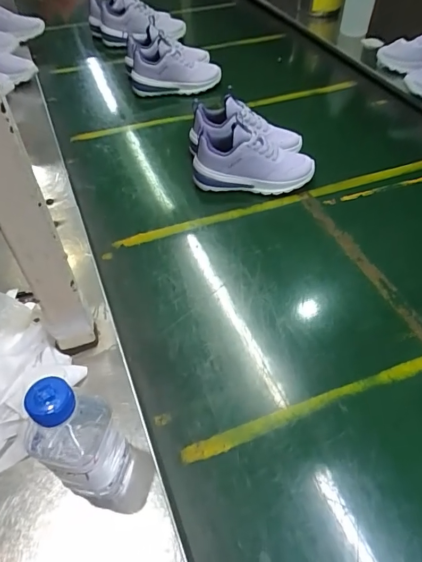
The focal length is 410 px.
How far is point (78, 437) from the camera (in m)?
0.321
